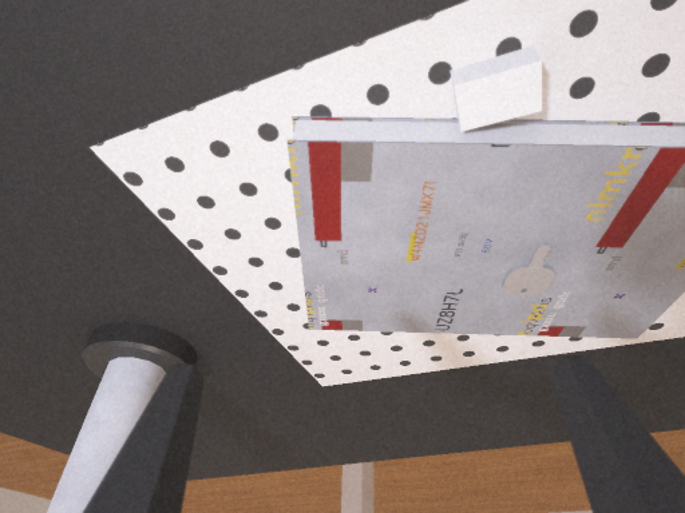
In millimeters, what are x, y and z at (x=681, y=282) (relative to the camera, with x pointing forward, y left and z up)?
(252, -199, -15)

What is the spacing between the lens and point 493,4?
16.3 cm

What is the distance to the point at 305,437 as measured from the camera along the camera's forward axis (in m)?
0.543

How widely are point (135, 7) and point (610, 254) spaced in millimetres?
257

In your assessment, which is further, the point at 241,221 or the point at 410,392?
the point at 410,392

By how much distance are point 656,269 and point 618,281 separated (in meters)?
0.019

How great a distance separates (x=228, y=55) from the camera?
0.181 m

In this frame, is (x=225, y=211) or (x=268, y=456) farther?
(x=268, y=456)

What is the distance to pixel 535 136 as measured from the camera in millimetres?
192

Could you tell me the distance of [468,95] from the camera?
176 millimetres

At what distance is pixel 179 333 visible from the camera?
0.357 m

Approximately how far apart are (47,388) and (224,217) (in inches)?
13.92

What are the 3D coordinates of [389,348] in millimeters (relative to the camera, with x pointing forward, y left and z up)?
(363, -40, -78)

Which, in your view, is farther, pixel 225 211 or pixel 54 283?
pixel 54 283

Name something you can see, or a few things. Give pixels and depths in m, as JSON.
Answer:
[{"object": "block", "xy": [498, 88], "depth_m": 0.174}, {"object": "book", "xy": [484, 214], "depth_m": 0.216}]

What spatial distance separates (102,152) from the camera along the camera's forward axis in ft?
0.724

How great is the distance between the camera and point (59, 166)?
0.228 meters

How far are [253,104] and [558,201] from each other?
0.153 m
